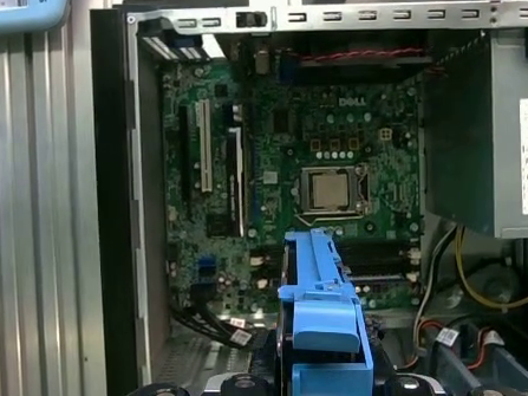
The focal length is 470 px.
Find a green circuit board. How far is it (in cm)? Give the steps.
Position in the image: (269, 158)
Opposite edges: (165, 188), (418, 183)
Span in pixels = sqrt((418 - 165)^2 + (188 - 183)^2) = 253 px
Actual span: about 24.3 cm
Depth = focal length * actual span / span in pixels = 470 * 24.3 / 253 = 45.1 cm
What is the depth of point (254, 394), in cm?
10.5
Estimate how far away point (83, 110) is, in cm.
45.8
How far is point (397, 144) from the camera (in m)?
0.450
